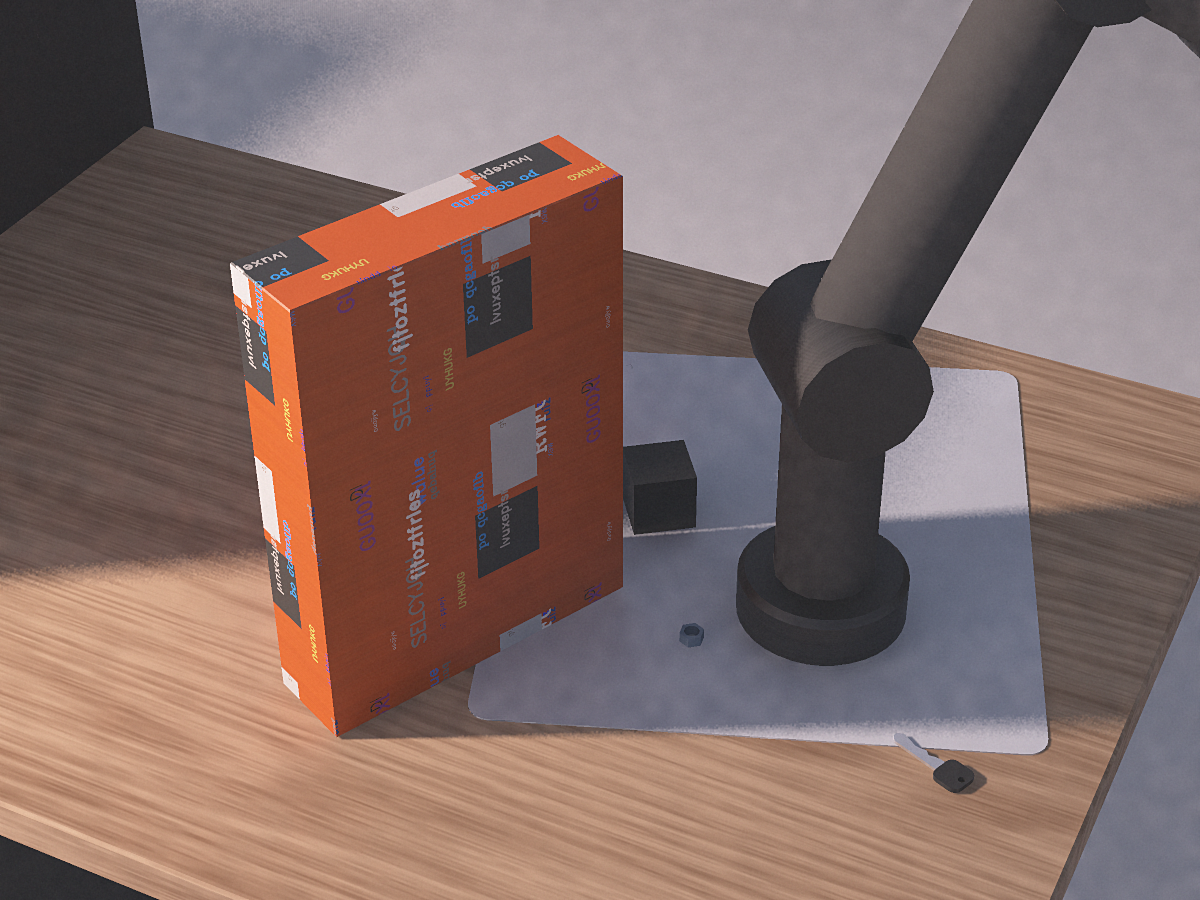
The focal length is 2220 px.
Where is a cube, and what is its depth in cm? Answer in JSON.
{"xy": [659, 487], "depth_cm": 134.1}
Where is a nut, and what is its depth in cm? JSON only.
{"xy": [691, 631], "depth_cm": 128.7}
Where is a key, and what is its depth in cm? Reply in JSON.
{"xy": [941, 769], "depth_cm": 119.7}
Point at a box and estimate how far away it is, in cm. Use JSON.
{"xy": [438, 424], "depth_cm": 115.2}
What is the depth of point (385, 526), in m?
1.164
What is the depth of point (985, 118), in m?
1.091
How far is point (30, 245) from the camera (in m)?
1.631
